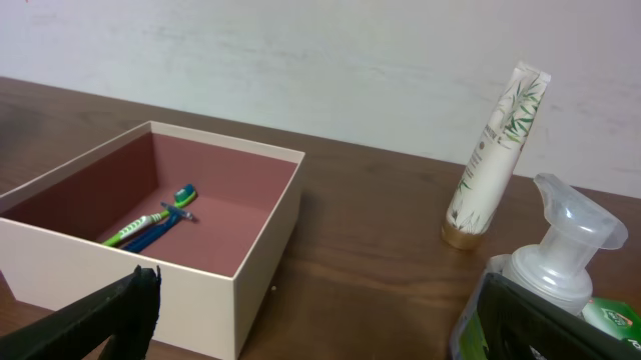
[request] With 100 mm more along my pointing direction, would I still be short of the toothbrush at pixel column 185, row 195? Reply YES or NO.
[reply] YES.
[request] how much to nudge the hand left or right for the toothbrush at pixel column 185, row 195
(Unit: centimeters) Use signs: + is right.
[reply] -16.0
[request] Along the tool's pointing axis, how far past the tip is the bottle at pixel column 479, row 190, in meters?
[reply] 0.233
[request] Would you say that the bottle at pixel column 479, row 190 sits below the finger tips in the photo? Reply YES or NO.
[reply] NO.
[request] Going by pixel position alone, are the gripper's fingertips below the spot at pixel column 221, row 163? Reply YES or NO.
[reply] YES.
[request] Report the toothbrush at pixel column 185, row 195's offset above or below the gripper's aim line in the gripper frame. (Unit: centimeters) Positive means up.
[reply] -10.8
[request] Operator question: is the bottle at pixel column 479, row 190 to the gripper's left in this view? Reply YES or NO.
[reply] NO.
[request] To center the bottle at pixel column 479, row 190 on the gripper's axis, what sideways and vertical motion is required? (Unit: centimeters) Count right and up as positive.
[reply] [16.8, -8.1]
